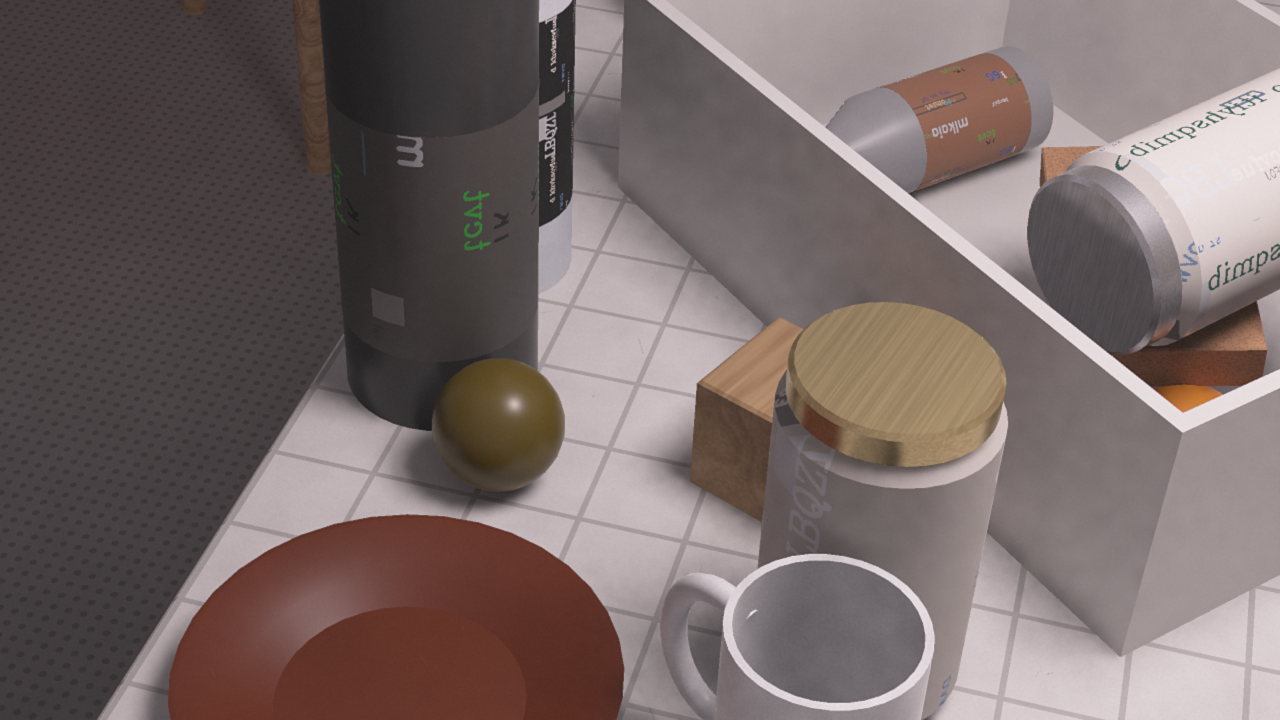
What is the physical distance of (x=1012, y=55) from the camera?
104.3cm

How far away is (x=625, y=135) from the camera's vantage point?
1.015 metres

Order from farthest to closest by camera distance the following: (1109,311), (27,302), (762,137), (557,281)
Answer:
(27,302) > (557,281) > (762,137) > (1109,311)

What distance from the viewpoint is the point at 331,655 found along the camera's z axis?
0.779m

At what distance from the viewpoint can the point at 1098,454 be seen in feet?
2.519

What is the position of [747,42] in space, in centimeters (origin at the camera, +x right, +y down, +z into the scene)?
(5.5, -16.3, 102.2)

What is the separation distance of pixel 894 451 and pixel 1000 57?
0.429m

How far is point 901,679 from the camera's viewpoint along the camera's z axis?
69.7 centimetres

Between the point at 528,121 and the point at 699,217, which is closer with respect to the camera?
the point at 528,121

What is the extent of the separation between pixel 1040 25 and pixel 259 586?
55.7 centimetres

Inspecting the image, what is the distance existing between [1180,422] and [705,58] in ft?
1.001

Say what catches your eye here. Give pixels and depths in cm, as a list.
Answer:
- jar (1166, 223): 77.0 cm

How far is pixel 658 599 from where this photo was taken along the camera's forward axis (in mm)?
813

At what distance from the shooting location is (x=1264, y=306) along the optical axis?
976mm

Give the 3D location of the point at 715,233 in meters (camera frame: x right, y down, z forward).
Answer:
(0.037, -0.061, 0.968)

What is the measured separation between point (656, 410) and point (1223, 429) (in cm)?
26.7

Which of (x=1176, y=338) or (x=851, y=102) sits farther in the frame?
(x=851, y=102)

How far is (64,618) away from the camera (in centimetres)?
162.2
